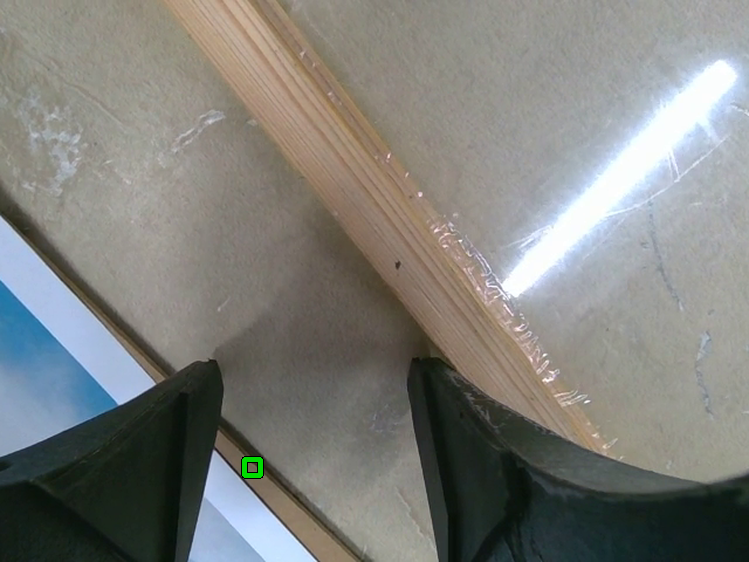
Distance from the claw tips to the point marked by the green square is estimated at 4 cm.
